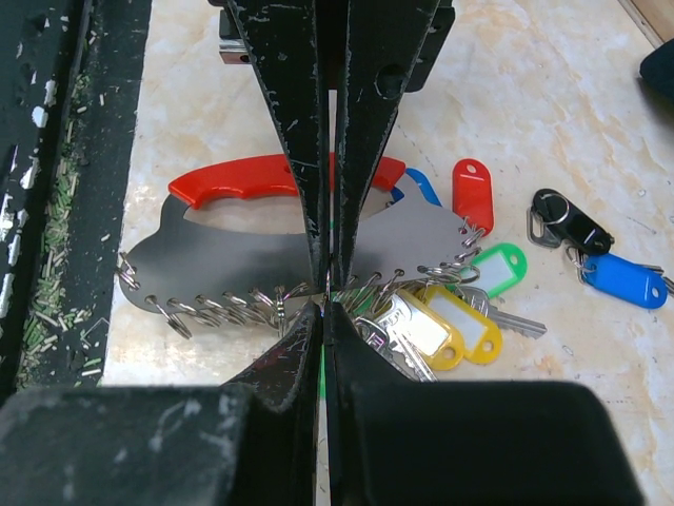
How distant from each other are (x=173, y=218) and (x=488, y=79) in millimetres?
207

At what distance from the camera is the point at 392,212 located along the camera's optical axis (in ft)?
0.61

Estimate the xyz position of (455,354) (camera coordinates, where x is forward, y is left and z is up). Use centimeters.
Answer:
(19.7, -5.7, -4.7)

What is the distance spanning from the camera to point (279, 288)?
161 mm

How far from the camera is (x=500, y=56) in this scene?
0.27m

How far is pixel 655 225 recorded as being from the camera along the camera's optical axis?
0.791 ft

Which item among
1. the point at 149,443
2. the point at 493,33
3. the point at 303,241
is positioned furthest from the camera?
the point at 493,33

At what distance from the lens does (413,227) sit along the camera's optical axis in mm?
182

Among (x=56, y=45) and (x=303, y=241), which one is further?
(x=56, y=45)

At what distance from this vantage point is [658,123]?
26.6 cm

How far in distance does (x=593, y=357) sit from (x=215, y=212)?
0.673 feet

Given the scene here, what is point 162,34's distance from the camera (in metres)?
0.23

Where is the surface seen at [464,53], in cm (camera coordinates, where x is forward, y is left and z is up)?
(26.2, -8.2, 13.0)

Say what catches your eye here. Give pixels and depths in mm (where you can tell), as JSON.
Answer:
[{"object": "keyring", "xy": [211, 258]}, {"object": "keys", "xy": [463, 328], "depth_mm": 200}]

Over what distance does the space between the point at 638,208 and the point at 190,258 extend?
0.829 ft

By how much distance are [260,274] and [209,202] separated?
0.06 m

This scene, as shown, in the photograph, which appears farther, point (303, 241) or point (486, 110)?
point (486, 110)

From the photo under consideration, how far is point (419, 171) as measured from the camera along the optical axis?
0.22 m
